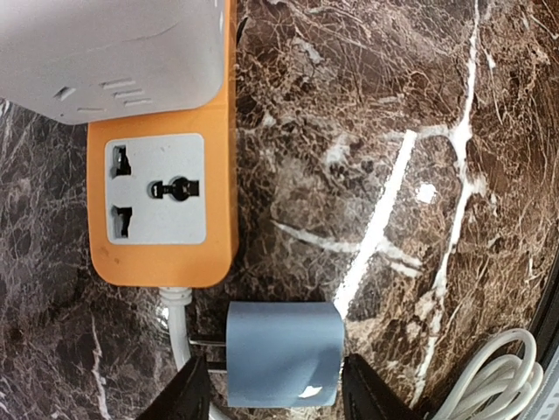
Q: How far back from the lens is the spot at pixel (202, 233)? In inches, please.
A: 3.5 in
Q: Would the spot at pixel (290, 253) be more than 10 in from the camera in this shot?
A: no
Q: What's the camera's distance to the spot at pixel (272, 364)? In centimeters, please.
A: 9.6 cm
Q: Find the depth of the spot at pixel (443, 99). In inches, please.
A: 4.8 in
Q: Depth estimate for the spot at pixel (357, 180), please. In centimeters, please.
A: 12.2 cm
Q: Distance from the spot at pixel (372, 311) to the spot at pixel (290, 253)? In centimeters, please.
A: 4.8 cm
